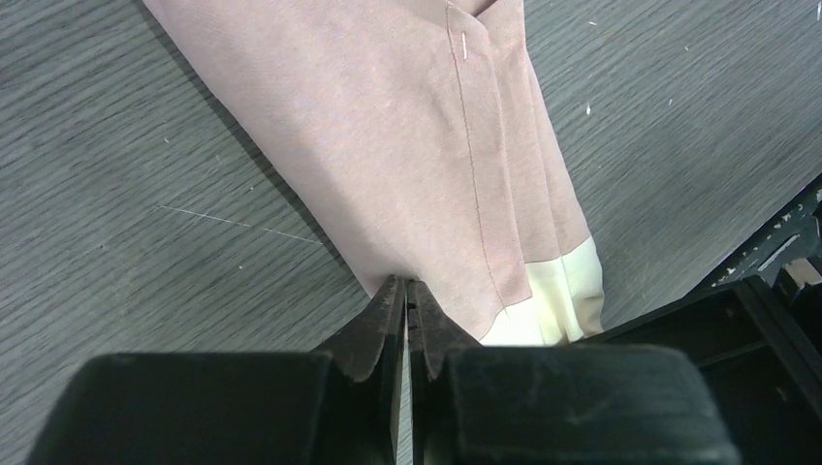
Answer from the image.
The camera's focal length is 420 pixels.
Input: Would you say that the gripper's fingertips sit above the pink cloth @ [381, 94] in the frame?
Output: No.
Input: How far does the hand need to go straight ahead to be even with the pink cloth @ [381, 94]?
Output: About 41 mm.
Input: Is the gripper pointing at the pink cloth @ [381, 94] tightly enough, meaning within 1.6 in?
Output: No.
